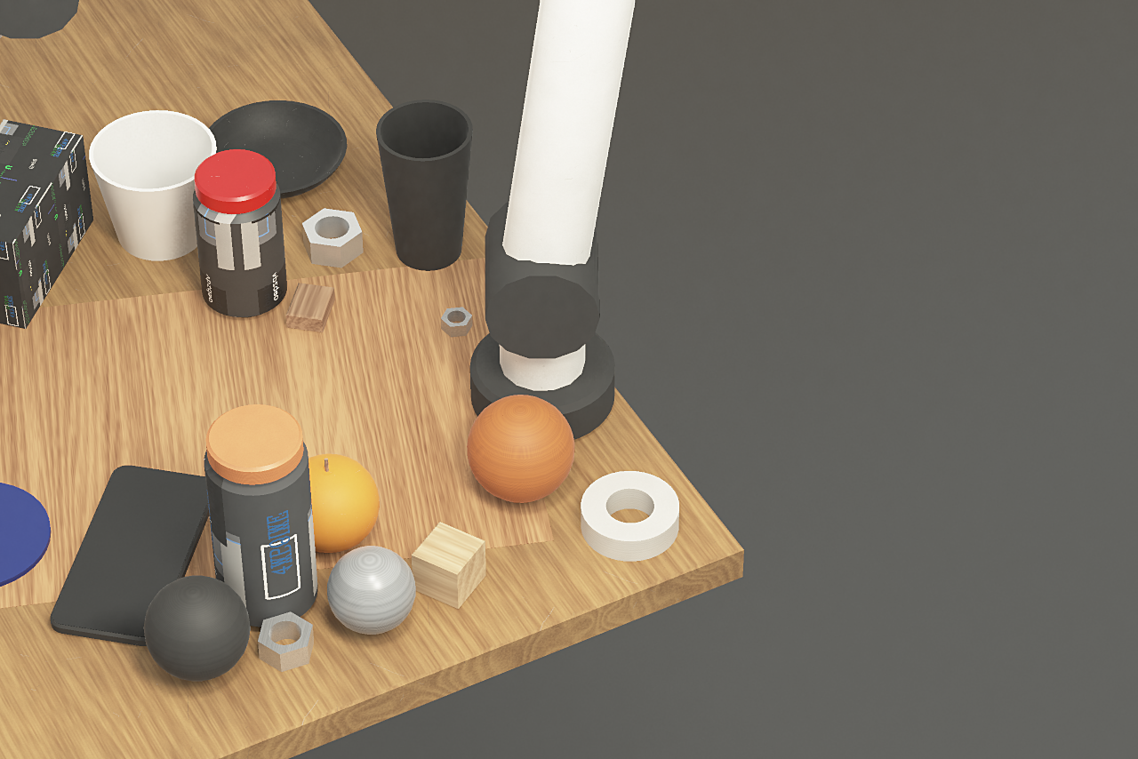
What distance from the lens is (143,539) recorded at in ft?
7.440

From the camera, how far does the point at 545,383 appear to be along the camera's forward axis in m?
2.327

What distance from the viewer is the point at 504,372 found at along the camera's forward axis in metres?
2.340

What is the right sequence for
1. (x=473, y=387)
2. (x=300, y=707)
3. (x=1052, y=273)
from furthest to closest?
(x=1052, y=273) → (x=473, y=387) → (x=300, y=707)

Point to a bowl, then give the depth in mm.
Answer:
[285,141], 2570 mm

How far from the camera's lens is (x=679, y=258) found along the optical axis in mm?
3629

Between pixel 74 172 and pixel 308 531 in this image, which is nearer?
pixel 308 531

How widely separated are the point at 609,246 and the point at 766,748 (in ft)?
2.315

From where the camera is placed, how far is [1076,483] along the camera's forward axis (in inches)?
133.31

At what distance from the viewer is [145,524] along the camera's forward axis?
2.277 metres

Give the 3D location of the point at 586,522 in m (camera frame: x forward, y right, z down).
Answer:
(2.265, 0.011, 0.094)

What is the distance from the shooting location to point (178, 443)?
2345 millimetres

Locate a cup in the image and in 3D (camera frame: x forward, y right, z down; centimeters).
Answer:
(426,179), at (240.2, -9.9, -13.9)

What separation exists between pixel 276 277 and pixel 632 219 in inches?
50.67

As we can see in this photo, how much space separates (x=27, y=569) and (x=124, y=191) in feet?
1.014

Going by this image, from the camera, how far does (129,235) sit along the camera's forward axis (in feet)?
8.086

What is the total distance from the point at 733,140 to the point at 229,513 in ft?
5.586

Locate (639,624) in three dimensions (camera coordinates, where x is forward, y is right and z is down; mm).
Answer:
(3251, 67, 231)

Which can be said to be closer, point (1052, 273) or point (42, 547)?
point (42, 547)
